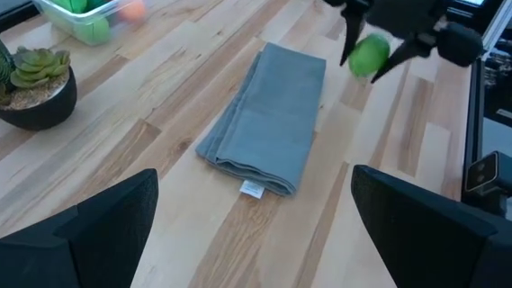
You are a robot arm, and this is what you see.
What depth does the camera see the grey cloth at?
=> Roughly 36 centimetres.
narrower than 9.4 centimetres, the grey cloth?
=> No
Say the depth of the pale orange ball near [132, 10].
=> Approximately 50 centimetres.
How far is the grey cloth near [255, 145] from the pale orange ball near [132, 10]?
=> Just about 33 centimetres.
